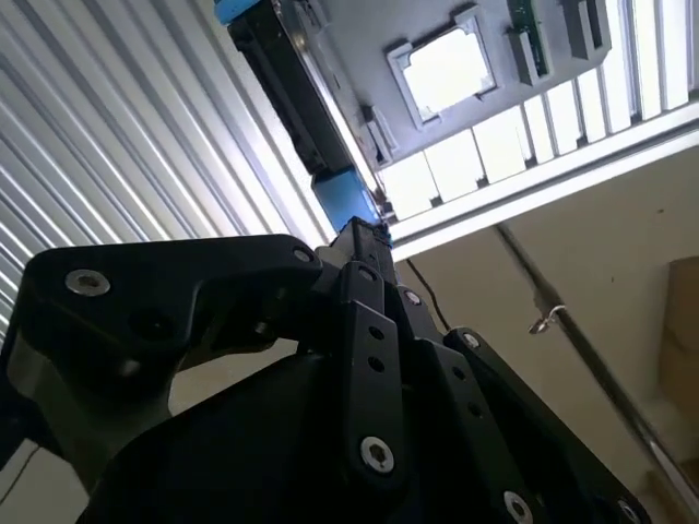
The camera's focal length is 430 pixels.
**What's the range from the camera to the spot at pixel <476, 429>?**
about 78 mm

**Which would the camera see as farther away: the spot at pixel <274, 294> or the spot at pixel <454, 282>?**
the spot at pixel <454, 282>

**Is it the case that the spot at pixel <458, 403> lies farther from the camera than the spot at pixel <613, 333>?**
no

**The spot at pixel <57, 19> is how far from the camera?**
about 281 mm

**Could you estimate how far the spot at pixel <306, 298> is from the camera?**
about 111 mm

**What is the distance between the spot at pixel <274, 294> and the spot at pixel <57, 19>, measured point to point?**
about 299 mm

